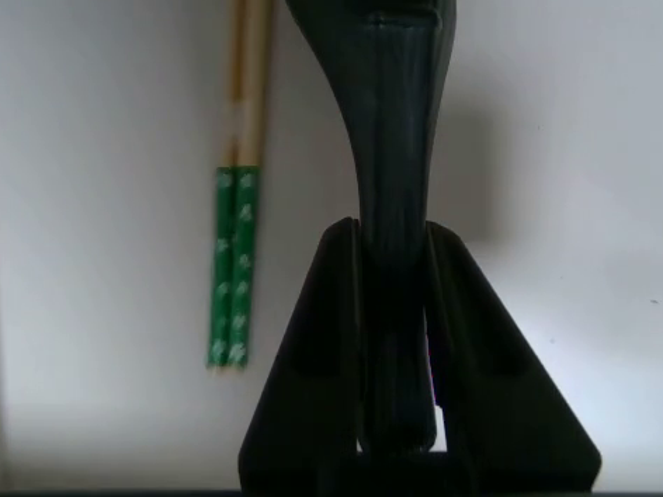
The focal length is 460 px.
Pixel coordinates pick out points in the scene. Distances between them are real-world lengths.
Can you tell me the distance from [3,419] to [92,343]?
5.8 centimetres

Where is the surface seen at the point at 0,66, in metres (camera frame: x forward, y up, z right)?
(0.167, 0.064, -0.116)

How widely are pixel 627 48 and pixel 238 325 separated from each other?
17.0 cm

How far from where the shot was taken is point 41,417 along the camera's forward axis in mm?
202

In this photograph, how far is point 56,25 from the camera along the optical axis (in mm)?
161

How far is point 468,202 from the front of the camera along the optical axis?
0.17 m

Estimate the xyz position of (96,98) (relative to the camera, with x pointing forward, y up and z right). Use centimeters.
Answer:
(16.6, 5.3, -8.3)

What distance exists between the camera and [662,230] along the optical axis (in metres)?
0.17

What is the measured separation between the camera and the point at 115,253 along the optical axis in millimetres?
180

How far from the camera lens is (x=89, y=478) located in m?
0.21

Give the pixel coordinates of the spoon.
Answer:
[386,110]

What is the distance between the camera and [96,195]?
0.17 m

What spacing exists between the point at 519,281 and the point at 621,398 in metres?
0.07

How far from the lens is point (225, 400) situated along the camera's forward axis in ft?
0.63

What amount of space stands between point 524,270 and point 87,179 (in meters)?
0.17
